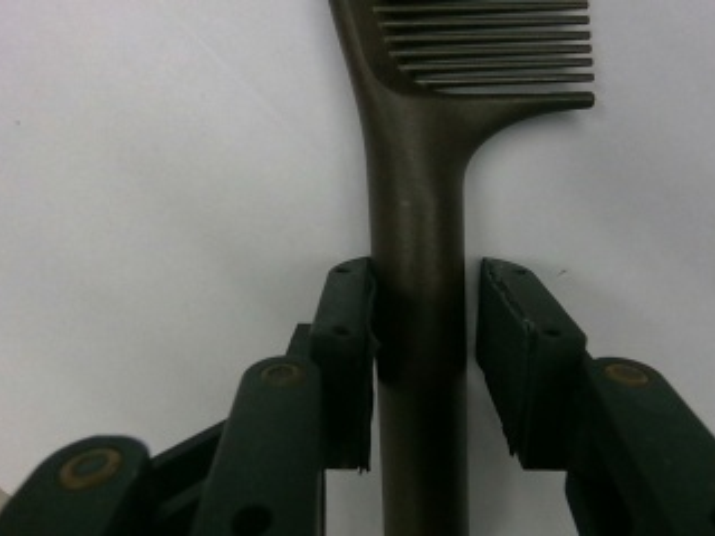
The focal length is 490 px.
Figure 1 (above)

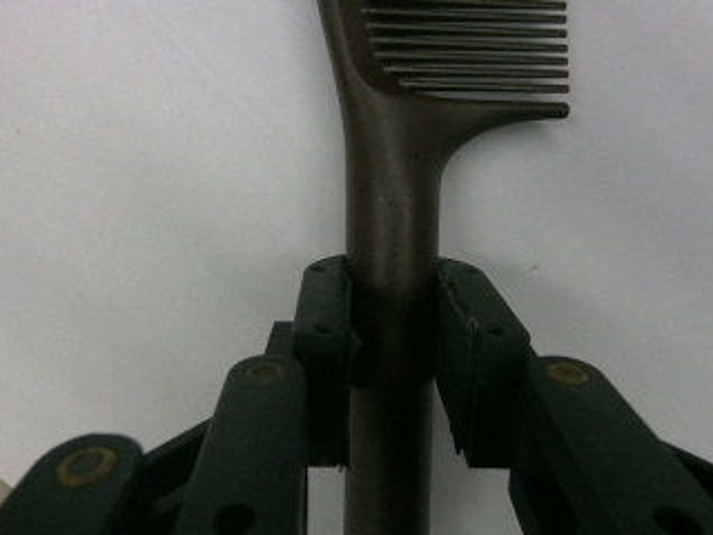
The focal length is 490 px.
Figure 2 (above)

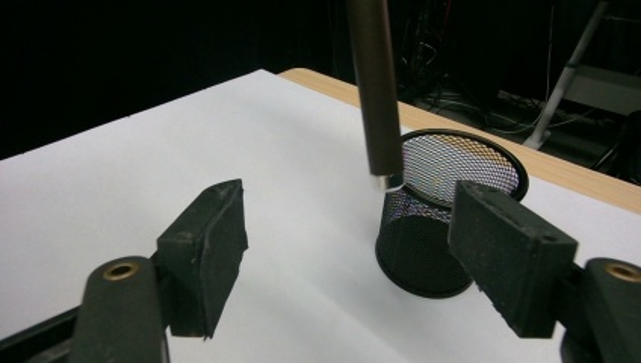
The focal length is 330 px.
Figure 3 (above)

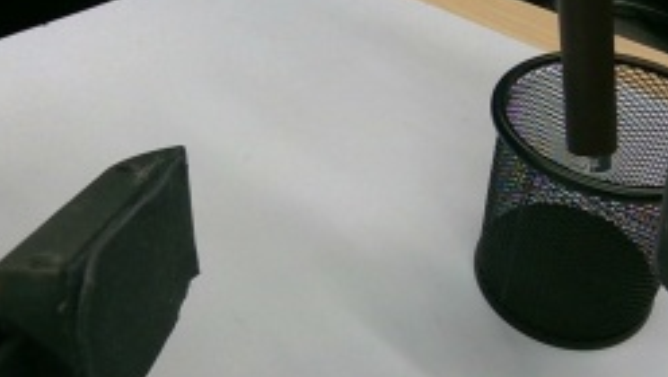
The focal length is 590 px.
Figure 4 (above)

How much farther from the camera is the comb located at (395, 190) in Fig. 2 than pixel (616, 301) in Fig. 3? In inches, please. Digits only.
1

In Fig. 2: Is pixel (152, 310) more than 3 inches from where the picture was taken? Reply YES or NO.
YES.

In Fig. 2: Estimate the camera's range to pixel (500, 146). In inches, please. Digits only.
4

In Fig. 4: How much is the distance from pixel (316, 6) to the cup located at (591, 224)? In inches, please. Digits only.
14

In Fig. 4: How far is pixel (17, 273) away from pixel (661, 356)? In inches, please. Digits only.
10

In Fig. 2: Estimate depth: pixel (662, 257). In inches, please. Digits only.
4

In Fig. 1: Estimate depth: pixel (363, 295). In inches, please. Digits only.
3

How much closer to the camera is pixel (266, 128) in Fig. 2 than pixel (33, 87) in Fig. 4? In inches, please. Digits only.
12

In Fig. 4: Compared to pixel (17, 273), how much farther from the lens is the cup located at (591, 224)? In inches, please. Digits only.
5

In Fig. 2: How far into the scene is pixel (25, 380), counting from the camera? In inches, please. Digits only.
5

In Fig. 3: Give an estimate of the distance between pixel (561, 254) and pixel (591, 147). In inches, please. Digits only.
76

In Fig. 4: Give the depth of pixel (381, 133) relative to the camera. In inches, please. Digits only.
14

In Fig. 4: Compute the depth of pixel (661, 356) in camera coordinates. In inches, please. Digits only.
10

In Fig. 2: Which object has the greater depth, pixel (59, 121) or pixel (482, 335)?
pixel (59, 121)

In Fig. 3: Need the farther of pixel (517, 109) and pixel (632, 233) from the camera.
pixel (517, 109)

